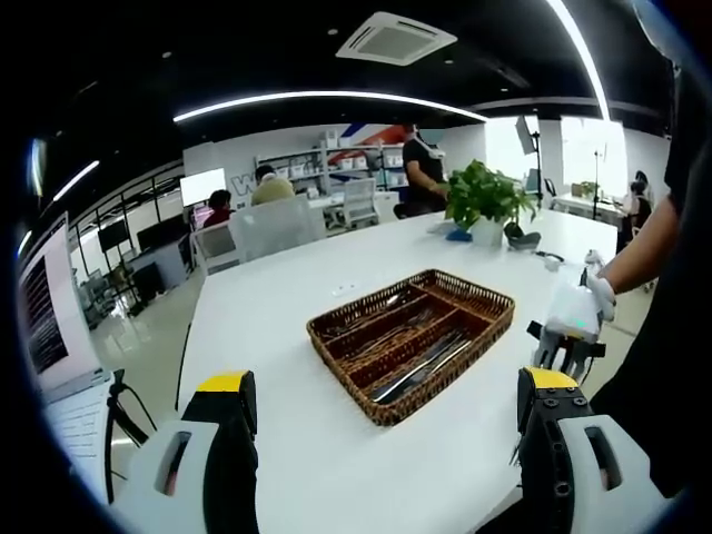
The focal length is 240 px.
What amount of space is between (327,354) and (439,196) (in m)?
1.53

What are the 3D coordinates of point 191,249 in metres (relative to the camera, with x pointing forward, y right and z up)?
(3.459, -3.628, 0.462)

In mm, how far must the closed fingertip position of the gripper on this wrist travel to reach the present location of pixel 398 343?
316

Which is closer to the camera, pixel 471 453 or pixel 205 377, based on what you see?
pixel 471 453

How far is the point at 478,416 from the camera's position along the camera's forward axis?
26.3 centimetres

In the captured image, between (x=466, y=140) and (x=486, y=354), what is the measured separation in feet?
20.11

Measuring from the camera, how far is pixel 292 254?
1.04 m

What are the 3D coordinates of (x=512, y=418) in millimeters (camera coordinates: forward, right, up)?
(243, 184, -202)

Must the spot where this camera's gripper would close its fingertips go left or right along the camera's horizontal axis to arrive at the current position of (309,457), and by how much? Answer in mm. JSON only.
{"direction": "left", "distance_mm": 89}

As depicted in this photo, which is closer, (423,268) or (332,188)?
(423,268)

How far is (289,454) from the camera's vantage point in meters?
0.23

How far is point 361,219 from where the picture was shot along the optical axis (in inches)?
115.34

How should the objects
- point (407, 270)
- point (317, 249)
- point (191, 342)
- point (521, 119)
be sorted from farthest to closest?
point (521, 119)
point (317, 249)
point (407, 270)
point (191, 342)

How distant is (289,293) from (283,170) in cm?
469.4

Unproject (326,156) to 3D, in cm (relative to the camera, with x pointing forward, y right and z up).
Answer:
(451.6, -114.0, 251.6)

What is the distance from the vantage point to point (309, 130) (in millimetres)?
4328

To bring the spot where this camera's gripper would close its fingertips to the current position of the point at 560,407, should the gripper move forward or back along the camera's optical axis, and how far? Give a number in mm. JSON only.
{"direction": "back", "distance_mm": 66}

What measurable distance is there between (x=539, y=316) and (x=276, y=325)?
613mm

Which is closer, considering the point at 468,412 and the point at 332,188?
the point at 468,412

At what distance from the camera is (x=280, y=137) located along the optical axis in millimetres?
4143

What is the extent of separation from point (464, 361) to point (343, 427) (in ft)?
0.68

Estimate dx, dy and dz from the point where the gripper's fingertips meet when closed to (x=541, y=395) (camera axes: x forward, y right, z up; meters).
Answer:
(-0.054, 0.069, 0.001)

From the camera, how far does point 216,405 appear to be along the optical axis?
6.7cm

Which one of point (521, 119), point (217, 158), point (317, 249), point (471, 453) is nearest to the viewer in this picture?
point (471, 453)

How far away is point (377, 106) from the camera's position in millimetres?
4183

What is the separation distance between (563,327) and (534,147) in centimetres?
208.4

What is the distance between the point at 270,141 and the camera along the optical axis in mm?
4096
